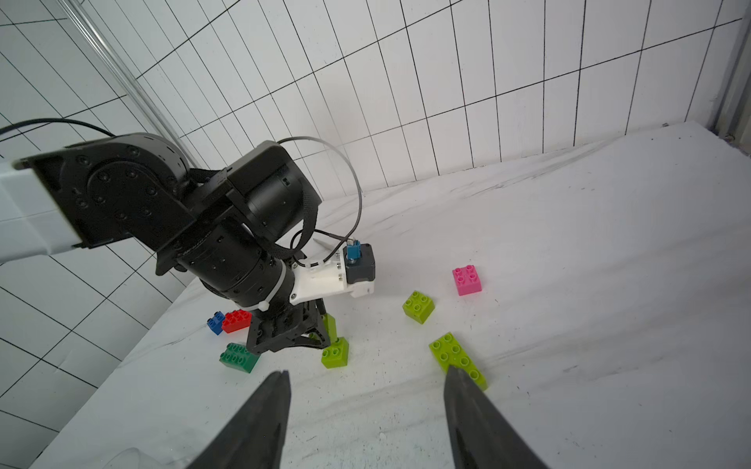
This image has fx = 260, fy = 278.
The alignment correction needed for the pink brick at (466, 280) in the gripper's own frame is 14.1 centimeters to the right and 13.3 centimeters down.
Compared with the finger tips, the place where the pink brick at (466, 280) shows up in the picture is higher.
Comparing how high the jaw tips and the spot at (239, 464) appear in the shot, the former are higher.
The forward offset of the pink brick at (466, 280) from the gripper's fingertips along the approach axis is 24.6 centimeters.
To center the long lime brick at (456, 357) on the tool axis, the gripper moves 10.3 centimeters to the right and 16.5 centimeters down.
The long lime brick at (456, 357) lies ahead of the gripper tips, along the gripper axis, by 15.0 centimeters.
